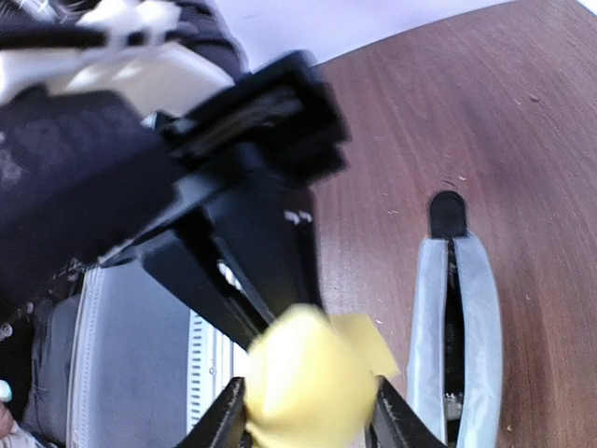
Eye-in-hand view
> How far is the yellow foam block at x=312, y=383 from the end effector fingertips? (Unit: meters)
0.026m
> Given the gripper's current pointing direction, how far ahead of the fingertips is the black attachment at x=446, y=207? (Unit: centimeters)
14.5cm
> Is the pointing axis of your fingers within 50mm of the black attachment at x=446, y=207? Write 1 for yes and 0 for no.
0
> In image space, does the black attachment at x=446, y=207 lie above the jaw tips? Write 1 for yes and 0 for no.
1
